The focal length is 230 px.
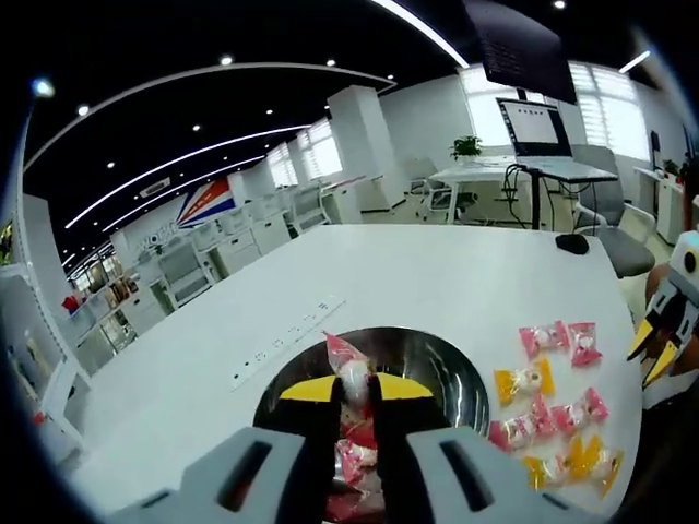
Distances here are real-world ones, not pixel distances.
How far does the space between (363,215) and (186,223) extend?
529.3 centimetres

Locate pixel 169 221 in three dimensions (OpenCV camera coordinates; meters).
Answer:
(-5.653, -1.361, 5.193)

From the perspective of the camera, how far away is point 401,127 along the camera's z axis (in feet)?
14.011

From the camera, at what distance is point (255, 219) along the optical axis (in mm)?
2227

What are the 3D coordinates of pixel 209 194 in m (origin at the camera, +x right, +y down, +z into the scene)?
(-4.273, -2.065, 5.477)

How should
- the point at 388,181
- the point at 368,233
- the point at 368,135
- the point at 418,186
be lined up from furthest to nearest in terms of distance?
the point at 388,181
the point at 368,135
the point at 418,186
the point at 368,233

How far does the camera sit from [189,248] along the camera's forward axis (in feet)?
5.421

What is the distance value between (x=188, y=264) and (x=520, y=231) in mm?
2291

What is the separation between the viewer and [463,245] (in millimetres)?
557

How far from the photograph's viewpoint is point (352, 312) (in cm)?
43.2

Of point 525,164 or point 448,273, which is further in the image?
point 525,164

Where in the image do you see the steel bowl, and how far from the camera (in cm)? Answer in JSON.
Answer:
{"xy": [464, 371], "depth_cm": 16.4}

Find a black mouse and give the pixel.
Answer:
(572, 242)

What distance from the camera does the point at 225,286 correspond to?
0.754 meters

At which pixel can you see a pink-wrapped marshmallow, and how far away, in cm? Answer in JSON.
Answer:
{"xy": [351, 371], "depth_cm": 10.4}

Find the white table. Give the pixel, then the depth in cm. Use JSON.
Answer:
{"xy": [436, 273], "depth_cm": 47.6}

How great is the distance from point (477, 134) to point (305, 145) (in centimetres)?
425.1

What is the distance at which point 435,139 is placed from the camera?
3968 millimetres

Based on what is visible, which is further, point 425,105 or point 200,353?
point 425,105

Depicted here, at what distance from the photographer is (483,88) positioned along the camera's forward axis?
2854 mm

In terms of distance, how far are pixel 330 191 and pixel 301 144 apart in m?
3.729
